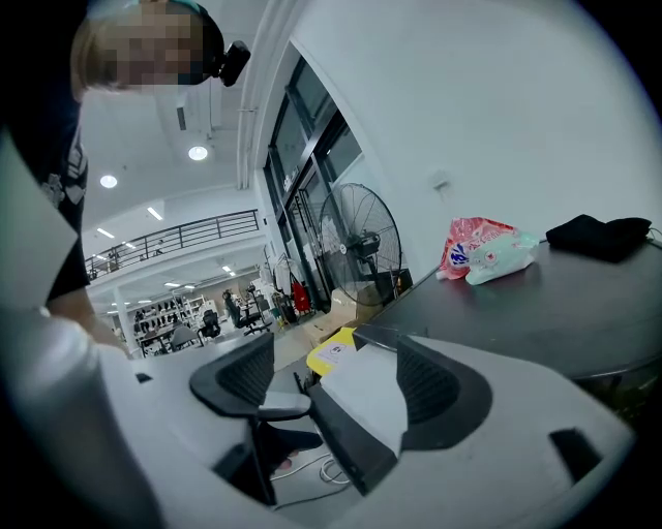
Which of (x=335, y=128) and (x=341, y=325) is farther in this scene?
(x=335, y=128)

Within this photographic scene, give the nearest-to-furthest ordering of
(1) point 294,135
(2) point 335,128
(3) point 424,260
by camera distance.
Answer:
(3) point 424,260, (2) point 335,128, (1) point 294,135

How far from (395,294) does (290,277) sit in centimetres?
231.6

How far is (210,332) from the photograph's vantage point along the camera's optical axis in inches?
152.97

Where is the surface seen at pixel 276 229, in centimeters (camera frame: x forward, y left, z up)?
(420.3, 153.6, 82.3)

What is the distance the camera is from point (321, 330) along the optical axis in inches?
51.28

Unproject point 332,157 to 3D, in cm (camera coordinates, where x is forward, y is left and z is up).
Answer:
(189.9, -1.7, 138.3)

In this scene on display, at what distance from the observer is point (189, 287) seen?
460.7 cm

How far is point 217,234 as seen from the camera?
4346mm

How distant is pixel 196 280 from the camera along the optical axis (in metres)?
4.74

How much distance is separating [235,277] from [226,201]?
2833mm

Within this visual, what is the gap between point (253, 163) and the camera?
4012mm

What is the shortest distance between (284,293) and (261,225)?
9.463ft

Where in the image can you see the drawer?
[362, 398]

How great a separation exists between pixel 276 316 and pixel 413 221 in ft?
13.05

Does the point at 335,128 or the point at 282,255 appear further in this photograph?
the point at 282,255

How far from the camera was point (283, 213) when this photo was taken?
369.3 centimetres

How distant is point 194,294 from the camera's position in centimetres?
470.8
